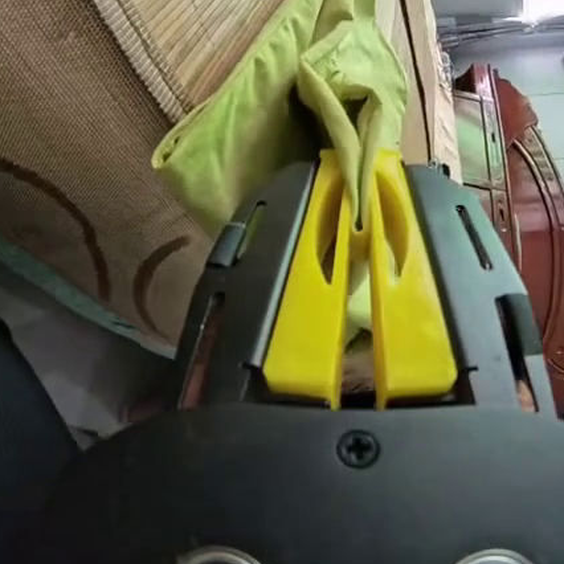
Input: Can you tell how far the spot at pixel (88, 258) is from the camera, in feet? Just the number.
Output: 0.9
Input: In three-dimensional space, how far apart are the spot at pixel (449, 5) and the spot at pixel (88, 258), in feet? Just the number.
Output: 10.2
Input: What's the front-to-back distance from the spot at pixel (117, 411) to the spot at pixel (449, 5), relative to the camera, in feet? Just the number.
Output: 3.5
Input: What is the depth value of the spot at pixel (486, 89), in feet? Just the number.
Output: 6.9
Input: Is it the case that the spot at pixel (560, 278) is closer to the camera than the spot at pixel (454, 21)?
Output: yep
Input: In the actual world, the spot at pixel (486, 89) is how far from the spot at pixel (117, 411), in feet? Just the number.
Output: 9.1
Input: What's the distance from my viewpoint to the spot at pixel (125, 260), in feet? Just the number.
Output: 0.9
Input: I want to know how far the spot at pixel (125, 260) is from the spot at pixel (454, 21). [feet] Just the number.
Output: 10.3
